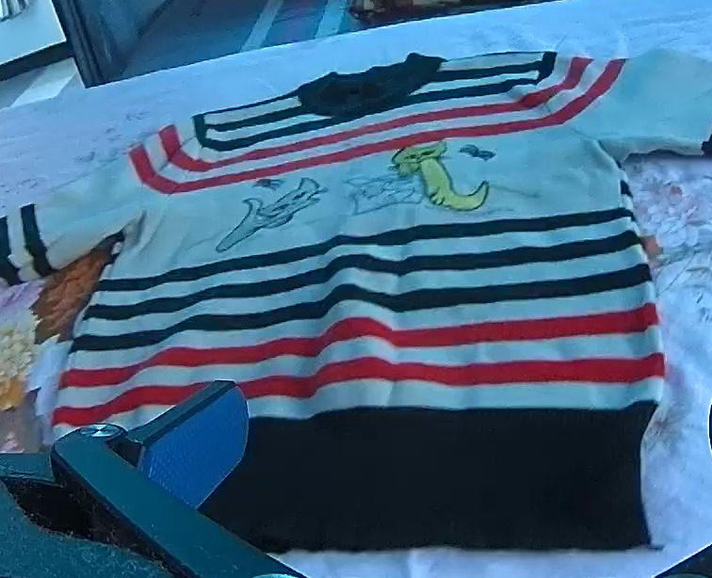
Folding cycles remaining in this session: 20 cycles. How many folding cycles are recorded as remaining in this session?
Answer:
20 cycles
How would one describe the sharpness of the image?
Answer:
Somewhat soft and slightly blurred
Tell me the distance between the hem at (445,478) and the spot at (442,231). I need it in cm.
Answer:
21.4
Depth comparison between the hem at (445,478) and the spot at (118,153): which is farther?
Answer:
spot at (118,153)
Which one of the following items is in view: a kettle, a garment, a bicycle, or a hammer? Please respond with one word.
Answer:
Garment
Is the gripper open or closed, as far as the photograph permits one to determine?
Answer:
Cannot be determined from view
